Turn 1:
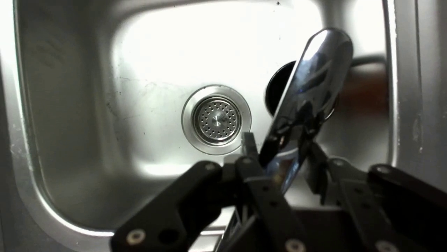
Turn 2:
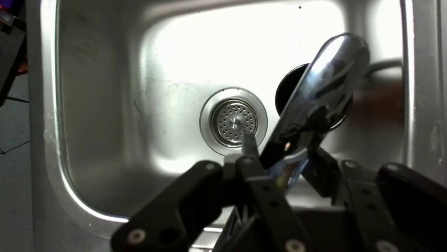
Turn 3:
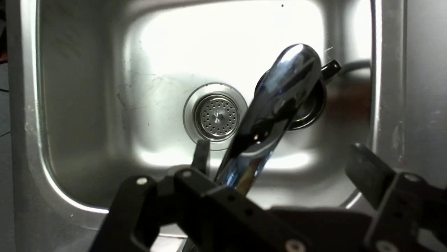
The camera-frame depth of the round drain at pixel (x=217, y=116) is 47 centimetres.
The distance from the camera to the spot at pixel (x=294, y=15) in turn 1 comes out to 42 centimetres.
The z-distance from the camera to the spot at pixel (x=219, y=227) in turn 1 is 33 centimetres.
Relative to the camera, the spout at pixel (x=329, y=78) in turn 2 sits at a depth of 15 centimetres.
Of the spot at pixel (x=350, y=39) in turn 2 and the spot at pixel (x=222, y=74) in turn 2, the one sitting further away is the spot at pixel (x=222, y=74) in turn 2.
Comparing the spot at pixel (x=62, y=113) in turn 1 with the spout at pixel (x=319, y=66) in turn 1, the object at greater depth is the spot at pixel (x=62, y=113) in turn 1.
